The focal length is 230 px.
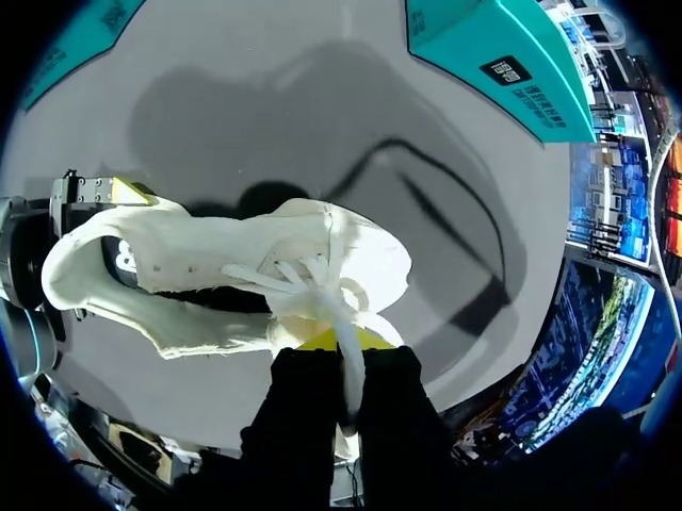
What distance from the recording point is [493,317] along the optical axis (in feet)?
1.10

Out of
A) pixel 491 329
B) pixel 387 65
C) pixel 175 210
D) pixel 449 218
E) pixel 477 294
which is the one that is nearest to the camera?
pixel 175 210

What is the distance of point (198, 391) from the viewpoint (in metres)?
0.20

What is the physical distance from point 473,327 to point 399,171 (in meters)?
0.29

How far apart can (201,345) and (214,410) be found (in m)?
0.16

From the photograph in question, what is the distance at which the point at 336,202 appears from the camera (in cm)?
20.7

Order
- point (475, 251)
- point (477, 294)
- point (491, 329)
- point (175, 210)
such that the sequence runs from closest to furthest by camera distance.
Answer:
1. point (175, 210)
2. point (475, 251)
3. point (477, 294)
4. point (491, 329)

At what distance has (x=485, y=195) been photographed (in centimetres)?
26.6

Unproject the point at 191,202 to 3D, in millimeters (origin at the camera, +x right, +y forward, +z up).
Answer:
(-136, 166, 39)

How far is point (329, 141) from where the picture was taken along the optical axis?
193 mm

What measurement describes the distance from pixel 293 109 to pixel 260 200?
0.09 meters

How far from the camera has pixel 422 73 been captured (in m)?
0.20

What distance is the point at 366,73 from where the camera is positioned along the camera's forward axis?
0.19 metres

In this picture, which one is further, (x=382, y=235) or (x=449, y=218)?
(x=449, y=218)

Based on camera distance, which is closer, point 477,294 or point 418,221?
point 418,221

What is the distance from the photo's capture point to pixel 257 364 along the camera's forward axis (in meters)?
0.22

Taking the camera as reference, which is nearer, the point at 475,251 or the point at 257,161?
the point at 257,161

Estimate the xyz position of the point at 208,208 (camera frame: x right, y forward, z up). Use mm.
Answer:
(-120, 173, 33)

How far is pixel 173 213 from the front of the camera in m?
0.15

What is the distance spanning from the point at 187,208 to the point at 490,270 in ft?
1.32

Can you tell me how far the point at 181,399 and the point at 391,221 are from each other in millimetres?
361

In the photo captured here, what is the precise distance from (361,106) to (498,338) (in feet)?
1.59

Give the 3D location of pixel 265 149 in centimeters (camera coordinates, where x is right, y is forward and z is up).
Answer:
(-6.8, 17.8, 8.5)
